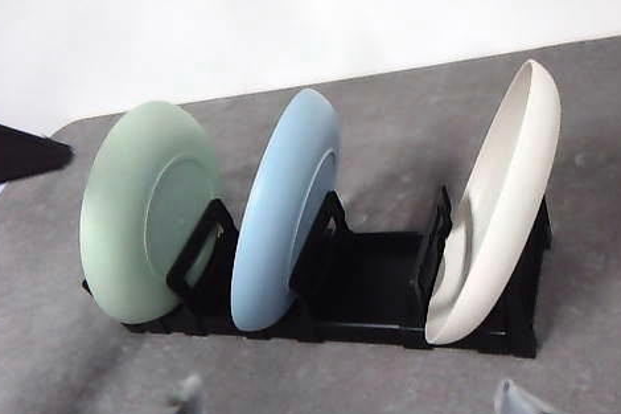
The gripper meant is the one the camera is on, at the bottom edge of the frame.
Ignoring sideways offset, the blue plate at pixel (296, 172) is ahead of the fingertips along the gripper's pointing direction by 28.3 cm.
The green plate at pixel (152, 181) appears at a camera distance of 48.9 cm.
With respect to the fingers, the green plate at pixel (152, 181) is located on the left.
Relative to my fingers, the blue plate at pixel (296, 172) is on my left.
